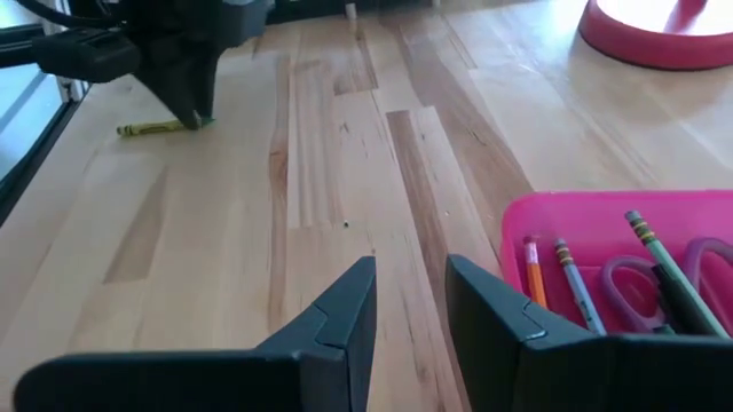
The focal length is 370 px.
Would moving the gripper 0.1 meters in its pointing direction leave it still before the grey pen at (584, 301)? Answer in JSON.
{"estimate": false}
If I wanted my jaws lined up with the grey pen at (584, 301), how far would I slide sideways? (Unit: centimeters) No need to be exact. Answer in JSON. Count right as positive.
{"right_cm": 10}
